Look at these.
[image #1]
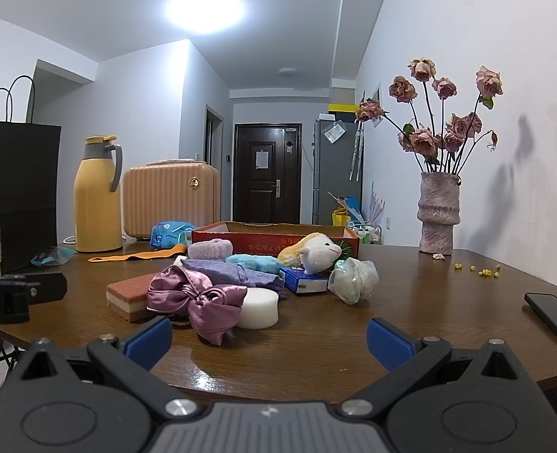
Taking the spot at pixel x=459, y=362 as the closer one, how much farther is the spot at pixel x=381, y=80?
86.8 in behind.
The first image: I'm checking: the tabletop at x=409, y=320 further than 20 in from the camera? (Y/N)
N
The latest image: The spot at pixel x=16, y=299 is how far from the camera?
Estimated at 4.6 in.
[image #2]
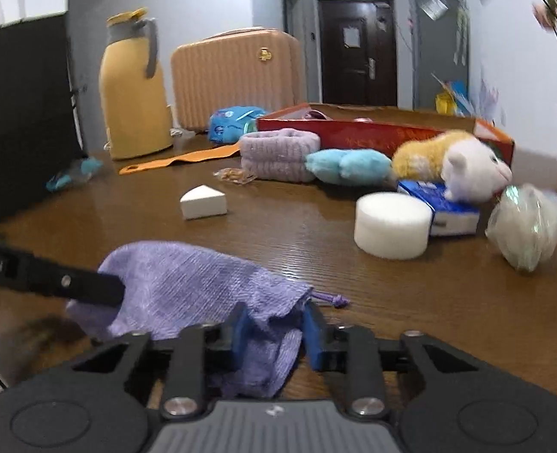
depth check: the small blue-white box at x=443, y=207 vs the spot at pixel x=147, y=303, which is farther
Looks like the small blue-white box at x=443, y=207.
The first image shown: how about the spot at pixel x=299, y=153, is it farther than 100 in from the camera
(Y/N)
Y
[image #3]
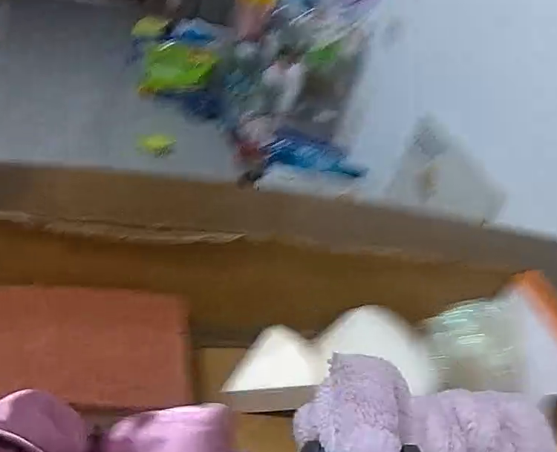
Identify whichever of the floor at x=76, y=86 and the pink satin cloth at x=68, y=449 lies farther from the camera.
The floor sits farther back.
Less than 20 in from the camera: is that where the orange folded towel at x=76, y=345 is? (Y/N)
Y
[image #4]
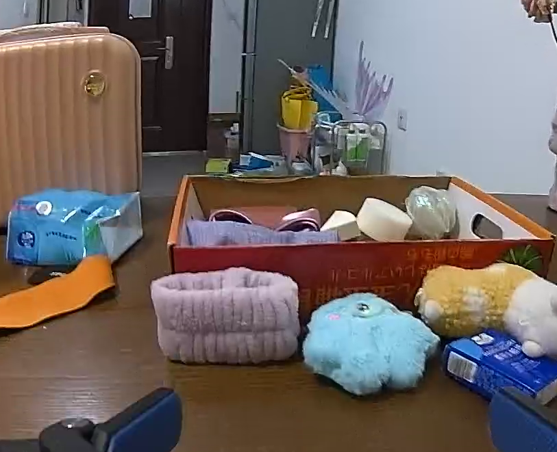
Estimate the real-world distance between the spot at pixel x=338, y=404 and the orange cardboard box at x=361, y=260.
It comes to 4.6 in.
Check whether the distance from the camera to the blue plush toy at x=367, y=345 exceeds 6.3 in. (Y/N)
Y
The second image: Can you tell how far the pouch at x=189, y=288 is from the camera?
6.4 in, roughly.
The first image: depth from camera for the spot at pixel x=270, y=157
Maybe 200.8 in.
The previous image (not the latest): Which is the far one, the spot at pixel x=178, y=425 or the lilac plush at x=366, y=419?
the spot at pixel x=178, y=425
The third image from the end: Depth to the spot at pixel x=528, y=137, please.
Around 44.7 in.
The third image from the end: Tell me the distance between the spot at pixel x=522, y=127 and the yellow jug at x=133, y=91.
I'd say 66.2 in.
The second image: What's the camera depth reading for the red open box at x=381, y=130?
13.8 in.
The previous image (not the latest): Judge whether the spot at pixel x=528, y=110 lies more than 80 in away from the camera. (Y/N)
N
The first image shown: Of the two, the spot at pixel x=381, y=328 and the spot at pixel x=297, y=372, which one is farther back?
That would be the spot at pixel x=297, y=372.
